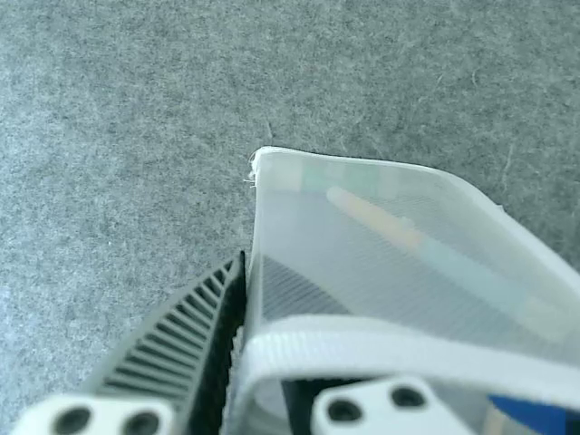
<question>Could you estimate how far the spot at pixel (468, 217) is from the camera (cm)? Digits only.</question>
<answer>26.4</answer>
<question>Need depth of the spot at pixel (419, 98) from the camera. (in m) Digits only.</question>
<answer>0.306</answer>
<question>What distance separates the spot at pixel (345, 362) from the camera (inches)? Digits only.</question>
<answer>3.5</answer>
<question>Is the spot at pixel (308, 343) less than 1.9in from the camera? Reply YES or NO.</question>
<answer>NO</answer>
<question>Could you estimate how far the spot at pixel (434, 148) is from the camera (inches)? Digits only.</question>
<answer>11.7</answer>
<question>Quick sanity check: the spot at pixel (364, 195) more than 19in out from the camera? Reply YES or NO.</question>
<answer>NO</answer>
